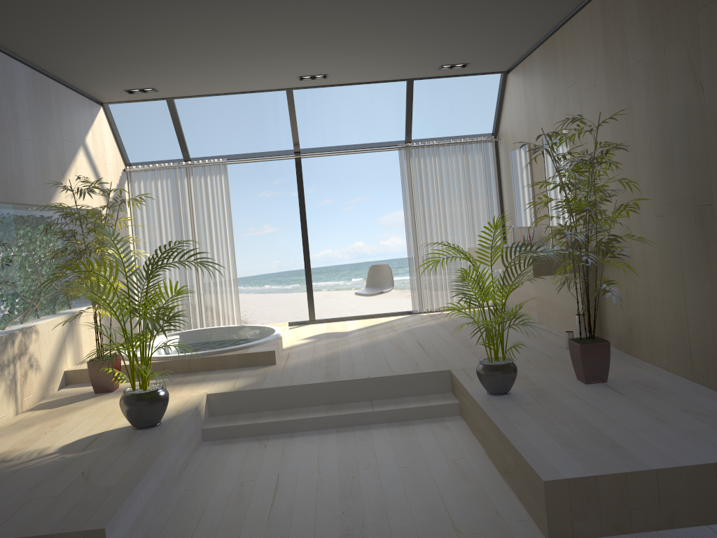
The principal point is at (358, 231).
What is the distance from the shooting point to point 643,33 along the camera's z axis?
407 cm

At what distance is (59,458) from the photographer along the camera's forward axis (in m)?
3.46

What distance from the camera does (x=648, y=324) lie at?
4356mm

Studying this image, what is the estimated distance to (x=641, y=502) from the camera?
8.66 feet

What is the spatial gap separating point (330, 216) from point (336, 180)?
3.43ft

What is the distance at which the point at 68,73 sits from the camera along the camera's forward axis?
18.4ft

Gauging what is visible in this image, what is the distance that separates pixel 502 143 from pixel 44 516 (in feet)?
20.3

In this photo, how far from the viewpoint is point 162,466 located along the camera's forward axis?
339 cm

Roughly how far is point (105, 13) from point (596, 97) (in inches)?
145

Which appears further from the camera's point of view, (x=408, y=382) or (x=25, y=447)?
(x=408, y=382)

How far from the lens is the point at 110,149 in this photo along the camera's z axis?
7.00 meters

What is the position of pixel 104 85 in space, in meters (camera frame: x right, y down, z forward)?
(-2.51, -1.45, 6.12)

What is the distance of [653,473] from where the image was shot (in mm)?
2643

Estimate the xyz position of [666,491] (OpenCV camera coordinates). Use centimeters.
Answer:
(132, 111, 264)

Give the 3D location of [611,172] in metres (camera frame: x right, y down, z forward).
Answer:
(1.92, -0.45, 4.71)

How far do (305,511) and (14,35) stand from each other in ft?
12.7

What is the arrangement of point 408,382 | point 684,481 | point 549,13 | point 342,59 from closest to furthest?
point 684,481 → point 408,382 → point 549,13 → point 342,59

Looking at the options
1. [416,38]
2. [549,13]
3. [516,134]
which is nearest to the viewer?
[549,13]

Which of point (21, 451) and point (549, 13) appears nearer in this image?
point (21, 451)

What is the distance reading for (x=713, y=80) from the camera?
3.40m

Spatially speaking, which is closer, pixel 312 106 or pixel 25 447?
pixel 25 447

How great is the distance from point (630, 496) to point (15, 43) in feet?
16.4

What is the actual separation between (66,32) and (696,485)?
4805 mm
